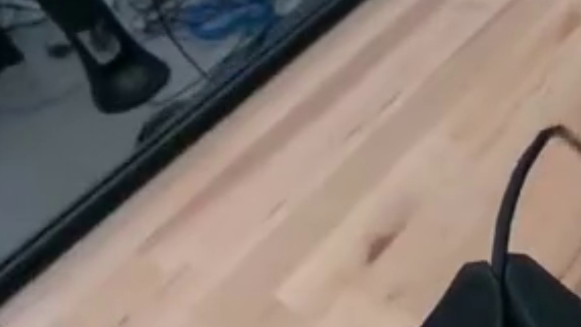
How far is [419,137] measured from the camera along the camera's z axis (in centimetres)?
51.1

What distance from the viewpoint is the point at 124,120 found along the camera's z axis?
213.9 centimetres

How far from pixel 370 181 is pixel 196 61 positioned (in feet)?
5.637

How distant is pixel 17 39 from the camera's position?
107.77 inches

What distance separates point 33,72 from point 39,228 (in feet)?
6.971

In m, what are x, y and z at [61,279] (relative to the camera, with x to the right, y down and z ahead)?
(-0.171, 0.089, 0.546)

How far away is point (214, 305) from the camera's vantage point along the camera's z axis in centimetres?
47.3

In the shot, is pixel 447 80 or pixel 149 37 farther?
pixel 149 37

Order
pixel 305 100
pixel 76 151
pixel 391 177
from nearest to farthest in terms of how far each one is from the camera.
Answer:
pixel 391 177 → pixel 305 100 → pixel 76 151

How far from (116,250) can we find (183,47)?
175.1 centimetres

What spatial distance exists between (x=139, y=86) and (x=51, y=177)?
1.198 feet

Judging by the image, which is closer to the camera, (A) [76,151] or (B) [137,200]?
(B) [137,200]

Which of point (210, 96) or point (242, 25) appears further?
point (242, 25)

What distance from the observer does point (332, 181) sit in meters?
0.512

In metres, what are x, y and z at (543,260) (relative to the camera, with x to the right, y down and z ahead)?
(0.160, 0.062, 0.397)

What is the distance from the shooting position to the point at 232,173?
560mm

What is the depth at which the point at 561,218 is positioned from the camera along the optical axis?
0.413 metres

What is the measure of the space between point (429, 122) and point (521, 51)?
10.6 cm

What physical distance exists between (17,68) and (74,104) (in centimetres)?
43.7

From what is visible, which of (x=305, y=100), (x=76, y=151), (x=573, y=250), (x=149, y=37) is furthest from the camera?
(x=149, y=37)

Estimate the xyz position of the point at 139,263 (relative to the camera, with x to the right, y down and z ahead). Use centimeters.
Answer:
(-11.1, 7.5, 52.8)

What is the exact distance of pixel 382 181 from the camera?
493mm

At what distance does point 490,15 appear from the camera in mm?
584
